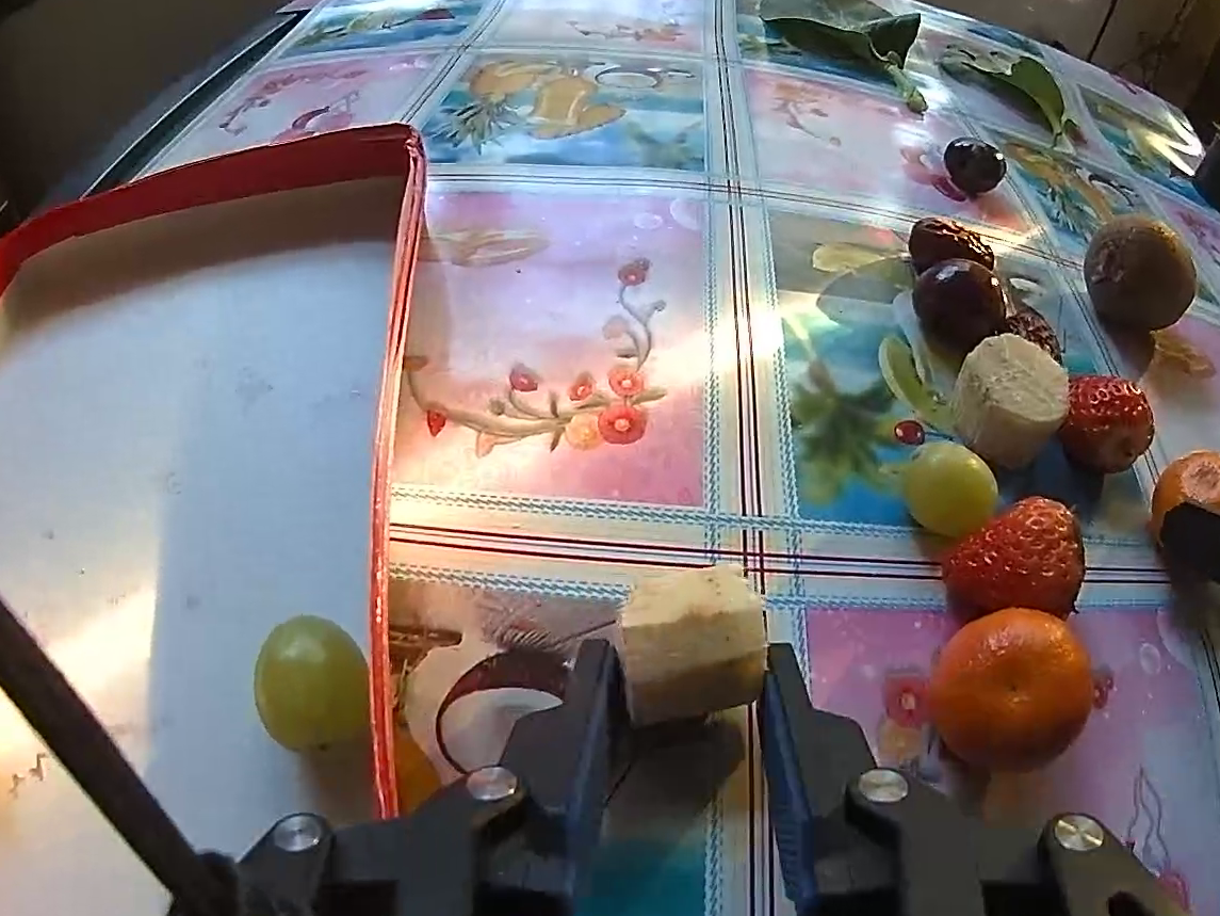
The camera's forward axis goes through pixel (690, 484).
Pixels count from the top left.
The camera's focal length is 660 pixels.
- Taking the camera as the origin, where is the pale fruit chunk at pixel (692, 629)? Express it as x, y, z in cm along x right, y down, z forward.
= [0.1, 2.3, 10.9]
- Could you estimate the x, y, z coordinates of the green grape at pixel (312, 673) relative to the camera? I'd like them in cm, and the axes are x right, y down, z forward.
= [-6.4, 3.1, 9.6]
